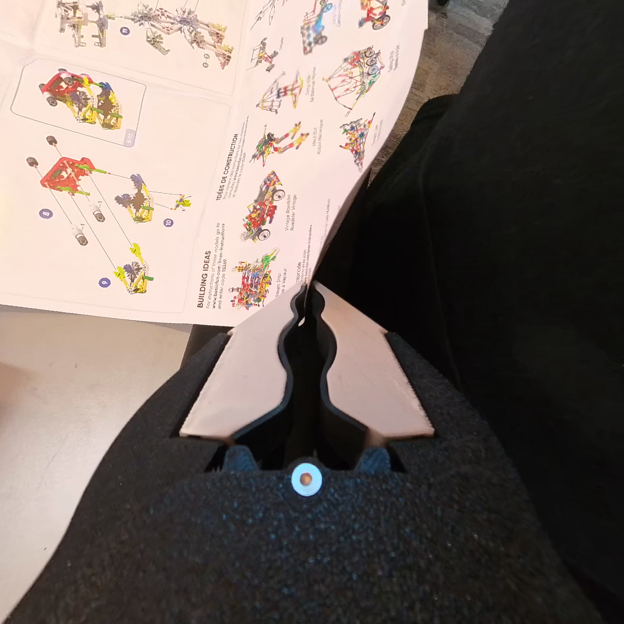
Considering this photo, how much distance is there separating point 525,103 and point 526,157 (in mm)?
28

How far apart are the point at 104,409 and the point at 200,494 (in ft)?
0.55

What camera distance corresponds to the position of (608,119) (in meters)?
0.10

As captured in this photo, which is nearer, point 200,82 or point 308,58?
point 308,58

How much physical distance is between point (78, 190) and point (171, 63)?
4.94 inches

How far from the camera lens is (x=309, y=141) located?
15.4 cm

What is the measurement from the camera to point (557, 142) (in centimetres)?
11.9

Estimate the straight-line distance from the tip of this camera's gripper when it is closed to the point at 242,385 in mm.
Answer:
87

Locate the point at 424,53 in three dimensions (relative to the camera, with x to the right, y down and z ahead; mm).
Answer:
(663, -1515, 1536)

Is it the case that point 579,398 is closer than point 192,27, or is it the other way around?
point 579,398

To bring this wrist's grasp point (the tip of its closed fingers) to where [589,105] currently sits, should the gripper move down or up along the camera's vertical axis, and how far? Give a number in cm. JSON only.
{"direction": "up", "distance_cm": 7.1}

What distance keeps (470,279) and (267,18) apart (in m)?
0.27

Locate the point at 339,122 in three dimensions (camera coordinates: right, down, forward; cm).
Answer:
(1.5, -10.1, 14.0)

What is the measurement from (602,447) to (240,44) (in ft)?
1.16

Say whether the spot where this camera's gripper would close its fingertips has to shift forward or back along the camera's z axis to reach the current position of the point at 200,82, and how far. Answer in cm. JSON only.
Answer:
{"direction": "forward", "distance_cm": 5.8}

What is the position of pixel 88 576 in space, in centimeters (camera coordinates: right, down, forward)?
(-3.4, 4.1, 4.0)

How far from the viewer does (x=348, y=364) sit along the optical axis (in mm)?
82

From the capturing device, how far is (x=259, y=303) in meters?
0.17

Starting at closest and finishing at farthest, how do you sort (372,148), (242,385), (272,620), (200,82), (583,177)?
(272,620) → (242,385) → (583,177) → (372,148) → (200,82)

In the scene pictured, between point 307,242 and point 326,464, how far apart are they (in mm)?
143

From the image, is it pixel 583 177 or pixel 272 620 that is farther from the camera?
pixel 583 177

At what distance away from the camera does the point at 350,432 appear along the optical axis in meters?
0.07

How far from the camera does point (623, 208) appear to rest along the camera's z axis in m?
0.10

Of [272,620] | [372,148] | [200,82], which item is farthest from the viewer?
[200,82]

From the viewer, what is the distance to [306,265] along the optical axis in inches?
5.74

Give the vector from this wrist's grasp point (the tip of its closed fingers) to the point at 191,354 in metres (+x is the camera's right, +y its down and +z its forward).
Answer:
(-0.078, 0.043, 0.018)

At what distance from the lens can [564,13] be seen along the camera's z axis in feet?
0.39
